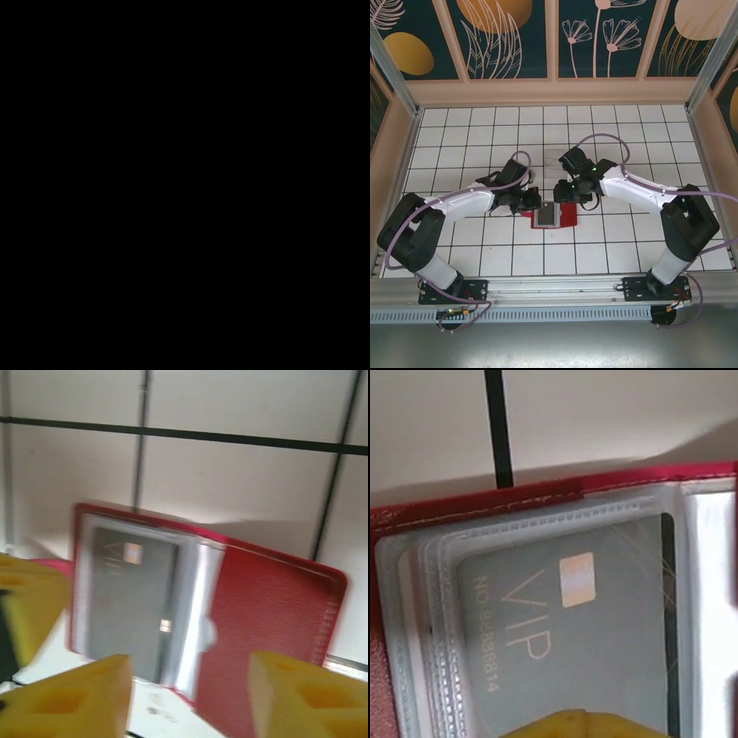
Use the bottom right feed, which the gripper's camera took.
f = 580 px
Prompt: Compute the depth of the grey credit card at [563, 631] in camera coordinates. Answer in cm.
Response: About 12.7 centimetres.

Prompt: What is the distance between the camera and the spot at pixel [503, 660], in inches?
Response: Around 4.8 inches.

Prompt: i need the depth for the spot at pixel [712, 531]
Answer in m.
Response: I'd estimate 0.141 metres.

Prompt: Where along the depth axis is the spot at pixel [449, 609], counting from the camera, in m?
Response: Around 0.115 metres.

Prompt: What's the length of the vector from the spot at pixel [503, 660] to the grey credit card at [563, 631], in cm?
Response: Straight line: 1.5 centimetres.

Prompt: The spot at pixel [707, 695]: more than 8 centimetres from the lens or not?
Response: yes

